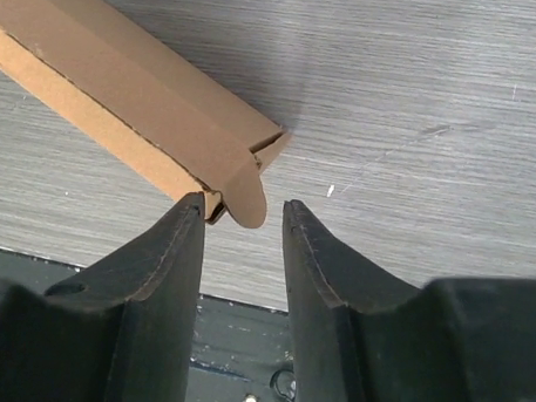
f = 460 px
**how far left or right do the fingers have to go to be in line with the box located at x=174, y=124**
Should be 2.5 cm left.

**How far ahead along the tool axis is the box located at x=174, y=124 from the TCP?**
3.4 cm along the approach axis.

